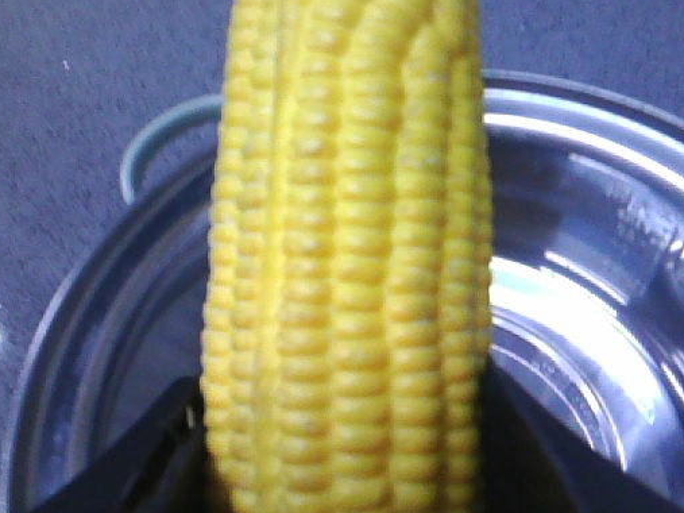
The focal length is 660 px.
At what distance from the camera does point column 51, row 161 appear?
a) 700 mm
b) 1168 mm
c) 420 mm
c)
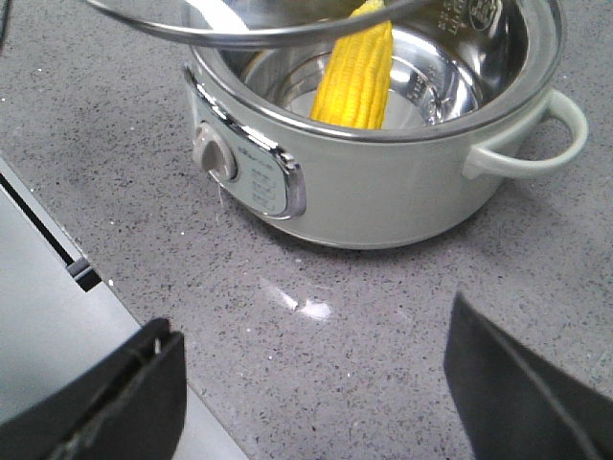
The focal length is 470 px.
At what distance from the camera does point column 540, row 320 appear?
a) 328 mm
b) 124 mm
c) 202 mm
a)
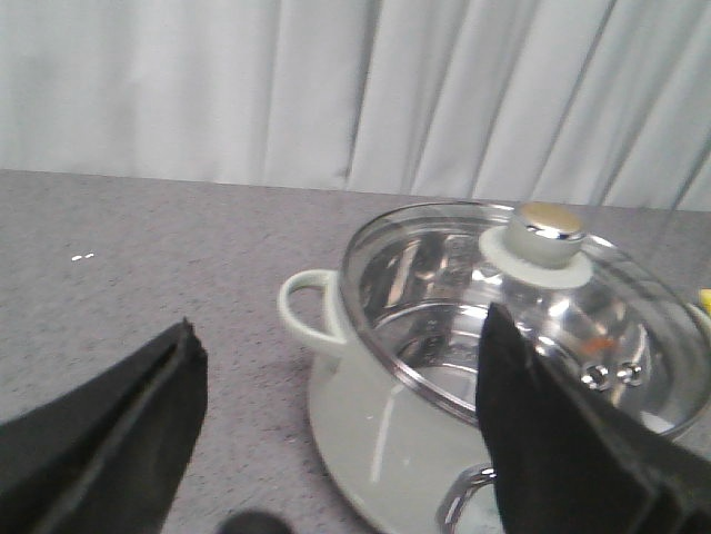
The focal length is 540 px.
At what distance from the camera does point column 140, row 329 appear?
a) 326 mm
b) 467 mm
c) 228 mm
b)
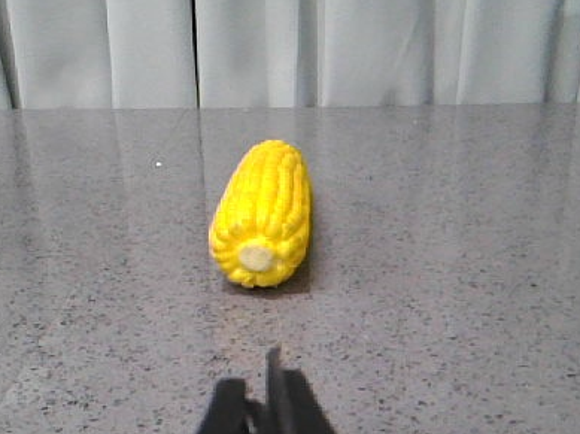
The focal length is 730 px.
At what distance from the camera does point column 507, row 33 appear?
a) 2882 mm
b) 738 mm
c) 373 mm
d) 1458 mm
b)
